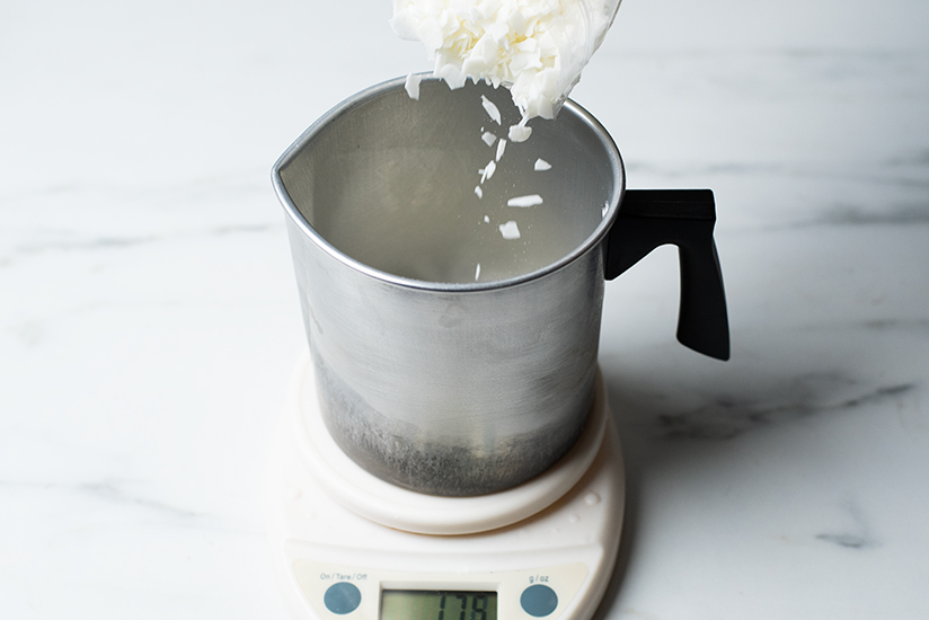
the surface at (397, 352) → the pitcher rim at (447, 285) length	41 millimeters
the surface at (378, 118) → the surface at (434, 503) length	155 millimeters
the black plastic handle at (695, 257) → the surface at (50, 407) length	287 millimeters
depth of the surface at (397, 352)	511 millimeters
the black plastic handle distance to camera	549 millimeters
viewer distance to the surface at (378, 118)	576 millimeters
